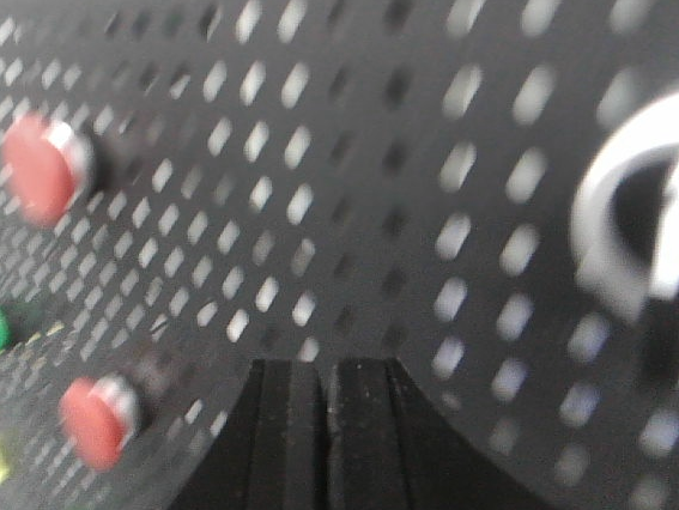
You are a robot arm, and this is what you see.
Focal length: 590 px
Query: What is the true 3D distance from the spot at (37, 425) to the spot at (465, 254)?
A) 55.6 centimeters B) 35.2 centimeters
Result: B) 35.2 centimeters
Query: What is the true 3D distance from the spot at (386, 331) to the spot at (511, 404)?
A) 8.5 centimeters B) 3.9 centimeters
Result: B) 3.9 centimeters
Query: What is the true 3D distance from the spot at (413, 329) to the spot at (569, 111)?
A) 7.0 centimeters B) 13.5 centimeters
Result: A) 7.0 centimeters
Query: is the spot at (369, 141) behind the spot at (569, 111) depth-wise
A) Yes B) No
Result: A) Yes
Query: Check: the spot at (386, 331) nearer than 39 centimeters to camera?
A) No B) Yes
Result: B) Yes
